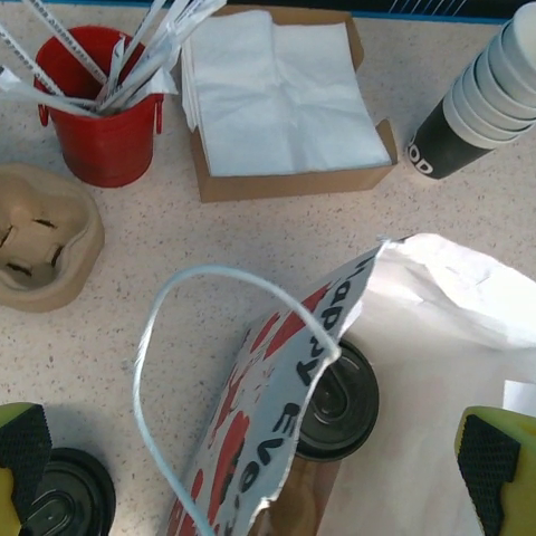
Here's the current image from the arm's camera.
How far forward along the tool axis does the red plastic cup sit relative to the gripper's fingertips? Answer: 0.317m
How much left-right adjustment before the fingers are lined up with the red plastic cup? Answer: 0.127m left
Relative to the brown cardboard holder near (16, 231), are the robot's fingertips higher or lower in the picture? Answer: lower
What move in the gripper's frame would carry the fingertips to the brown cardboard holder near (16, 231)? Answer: 0.199m left; 0.067m down; 0.269m forward
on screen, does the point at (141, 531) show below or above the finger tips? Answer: below
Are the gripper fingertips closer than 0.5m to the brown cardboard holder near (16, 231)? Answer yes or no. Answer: yes
